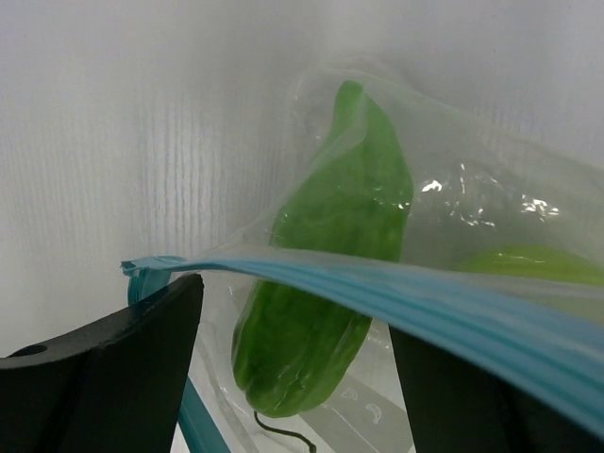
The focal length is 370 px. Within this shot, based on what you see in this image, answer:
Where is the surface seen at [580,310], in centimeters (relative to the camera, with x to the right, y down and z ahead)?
(12.8, 3.7, 16.7)

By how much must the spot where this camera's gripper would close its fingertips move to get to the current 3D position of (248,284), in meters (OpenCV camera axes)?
(-0.025, 0.009, 0.049)

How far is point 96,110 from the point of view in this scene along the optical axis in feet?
0.63

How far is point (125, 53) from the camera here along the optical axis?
0.18 meters

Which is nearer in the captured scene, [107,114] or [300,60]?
[300,60]

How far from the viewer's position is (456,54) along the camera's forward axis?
157 millimetres

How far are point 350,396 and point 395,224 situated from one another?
0.370 feet

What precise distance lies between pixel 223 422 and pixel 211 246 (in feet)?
0.36

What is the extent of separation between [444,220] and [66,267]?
0.22 m

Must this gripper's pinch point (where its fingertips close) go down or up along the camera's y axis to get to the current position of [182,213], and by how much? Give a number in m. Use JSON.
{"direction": "up", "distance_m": 0.029}

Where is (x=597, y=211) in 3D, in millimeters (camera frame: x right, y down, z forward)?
(129, -8, 160)

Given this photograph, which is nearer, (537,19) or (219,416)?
(537,19)

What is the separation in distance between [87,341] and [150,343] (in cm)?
1.9

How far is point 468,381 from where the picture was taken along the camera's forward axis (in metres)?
0.08

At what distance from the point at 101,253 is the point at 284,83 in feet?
0.47

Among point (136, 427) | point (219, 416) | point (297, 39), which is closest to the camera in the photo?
point (136, 427)

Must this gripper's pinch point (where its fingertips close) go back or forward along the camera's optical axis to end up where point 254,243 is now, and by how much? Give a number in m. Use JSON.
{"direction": "forward", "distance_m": 0.041}

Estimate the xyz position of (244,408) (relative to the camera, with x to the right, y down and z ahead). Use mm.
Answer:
(-34, 106, 219)

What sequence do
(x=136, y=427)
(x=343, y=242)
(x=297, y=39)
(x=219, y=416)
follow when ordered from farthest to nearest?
(x=219, y=416), (x=297, y=39), (x=343, y=242), (x=136, y=427)

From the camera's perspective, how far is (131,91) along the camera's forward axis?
0.19 m

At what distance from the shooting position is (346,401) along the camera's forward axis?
0.21 meters

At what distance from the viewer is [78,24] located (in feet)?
0.60

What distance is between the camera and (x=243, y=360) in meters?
0.14

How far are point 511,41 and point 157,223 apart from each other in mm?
189

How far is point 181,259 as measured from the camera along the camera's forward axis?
0.20m

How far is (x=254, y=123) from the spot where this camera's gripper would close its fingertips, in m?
0.08

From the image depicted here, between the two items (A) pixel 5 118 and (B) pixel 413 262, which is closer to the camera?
(B) pixel 413 262
